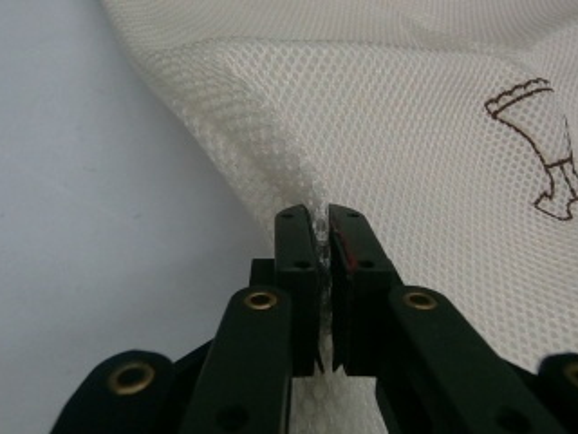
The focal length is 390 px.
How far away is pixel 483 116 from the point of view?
0.659ft

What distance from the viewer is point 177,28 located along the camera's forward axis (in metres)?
0.204

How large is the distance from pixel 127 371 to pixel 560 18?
12.25 inches

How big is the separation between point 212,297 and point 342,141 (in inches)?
3.41

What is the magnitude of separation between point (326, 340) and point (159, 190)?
0.108 m

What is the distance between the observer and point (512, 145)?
199 millimetres

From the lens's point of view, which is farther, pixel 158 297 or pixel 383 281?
pixel 158 297

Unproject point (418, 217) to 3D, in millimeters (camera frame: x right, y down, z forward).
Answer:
(56, 0, 172)

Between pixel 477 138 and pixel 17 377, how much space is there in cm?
21.7

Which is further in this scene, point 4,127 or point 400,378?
point 4,127

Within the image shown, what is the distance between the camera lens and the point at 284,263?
0.081 meters

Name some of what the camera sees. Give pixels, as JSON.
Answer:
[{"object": "mesh", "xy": [438, 109]}]

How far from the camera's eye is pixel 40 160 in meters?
0.167

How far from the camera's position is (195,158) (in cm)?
18.2

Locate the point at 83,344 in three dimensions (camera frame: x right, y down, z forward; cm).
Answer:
(-7.1, 4.4, 13.3)

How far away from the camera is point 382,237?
16.4 cm

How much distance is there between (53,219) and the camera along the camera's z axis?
15.4 cm

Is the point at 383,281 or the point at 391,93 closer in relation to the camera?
the point at 383,281
